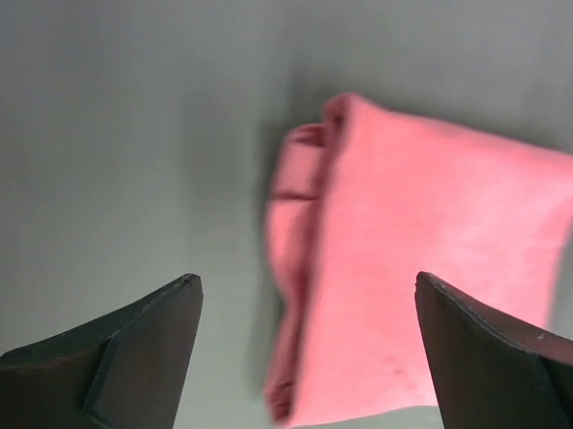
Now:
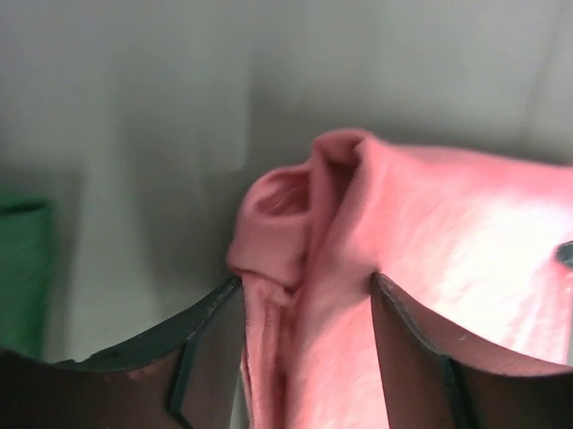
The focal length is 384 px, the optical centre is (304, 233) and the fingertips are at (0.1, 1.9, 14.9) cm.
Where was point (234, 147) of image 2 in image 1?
[279, 108]
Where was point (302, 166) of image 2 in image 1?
[322, 123]
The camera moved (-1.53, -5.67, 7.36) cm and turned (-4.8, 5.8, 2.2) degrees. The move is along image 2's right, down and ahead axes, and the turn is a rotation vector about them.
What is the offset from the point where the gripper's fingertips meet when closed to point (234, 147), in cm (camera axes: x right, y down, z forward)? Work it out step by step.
In image 1: (279, 108)
Lens distortion: small
Corrected for the turn = (279, 108) rotated by (4.8, -5.8, -2.2) degrees = (232, 71)
Shift in y = 71 - 147 = -76 px
Pixels from centre = 71 - 233 = -162 px
Depth = (focal length * move down - pixels from centre * move ahead) / shift = (384 * (-5.67) - (-162) * 7.36) / (-76) = (-2177.28 - (-1192.32)) / (-76) = -984.96 / (-76) = 13.0 cm
Right of the camera = (x - centre x) * depth / focal length = (234 - 304) * 13.0 / 384 = -2.4 cm
Down from the camera = (y - centre y) * depth / focal length = (147 - 233) * 13.0 / 384 = -2.9 cm
Offset = (right, down, depth) - fingertips = (-2.4, -2.9, 13.0) - (0.1, 1.9, 14.9) = (-2.5, -4.8, -1.9) cm
Would closing now pinch that exact spot? no
